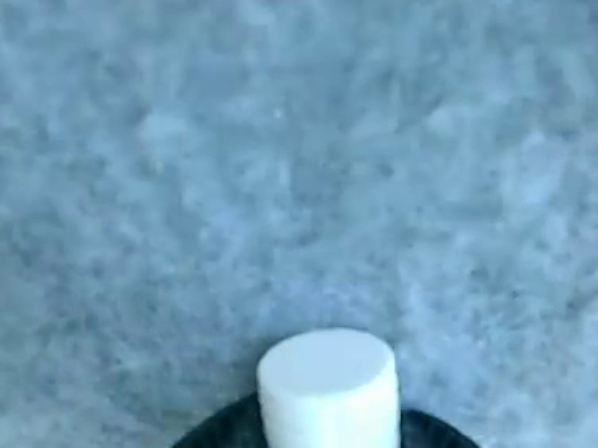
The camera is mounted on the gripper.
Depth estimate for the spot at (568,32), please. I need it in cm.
9.9 cm

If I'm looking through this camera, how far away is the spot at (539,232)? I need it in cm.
11.0 cm

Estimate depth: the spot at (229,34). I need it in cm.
10.5 cm

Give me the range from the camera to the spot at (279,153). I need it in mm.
110 mm

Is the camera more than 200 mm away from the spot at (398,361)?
no

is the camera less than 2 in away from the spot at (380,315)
no

